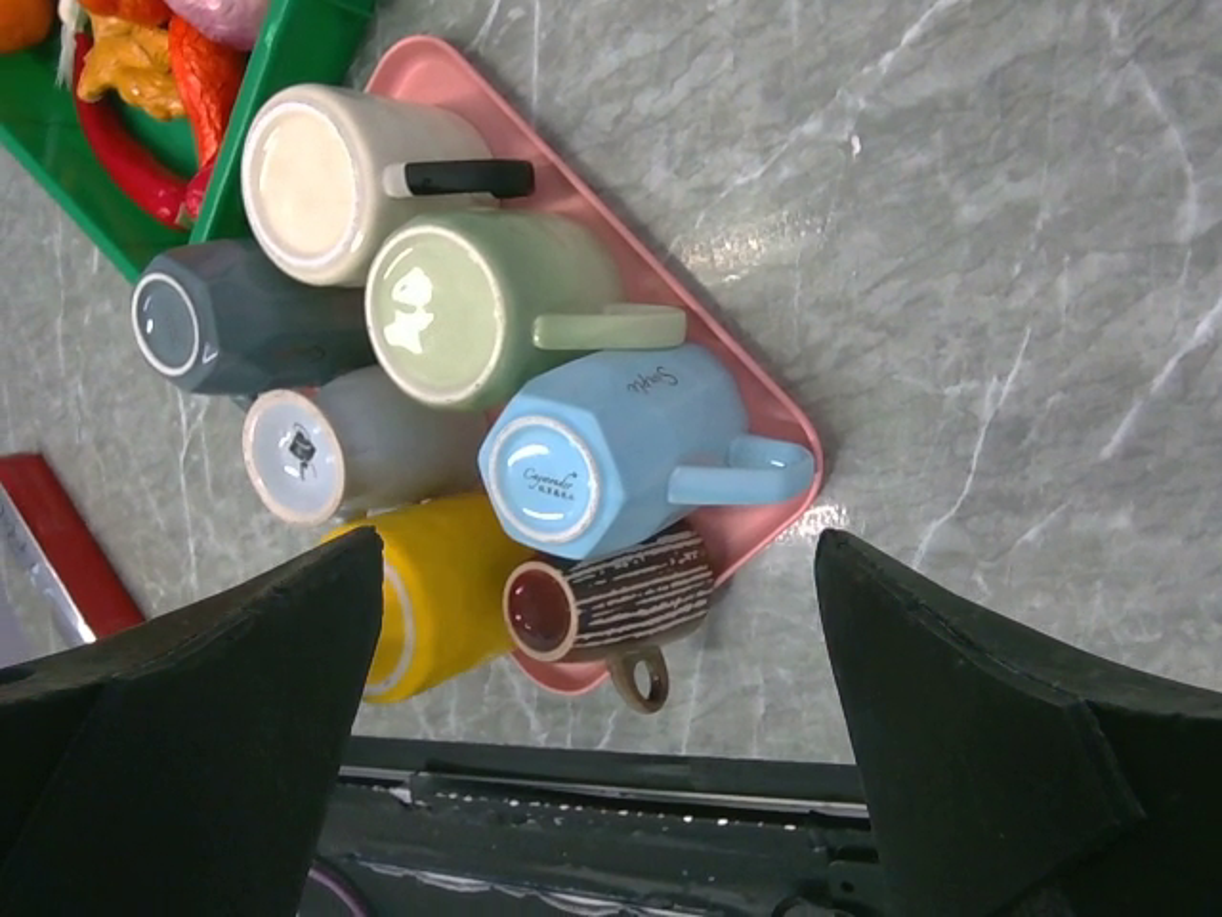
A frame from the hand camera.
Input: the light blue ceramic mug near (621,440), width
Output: 7.0 cm.
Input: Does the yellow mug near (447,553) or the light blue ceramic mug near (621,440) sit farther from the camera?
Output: The yellow mug.
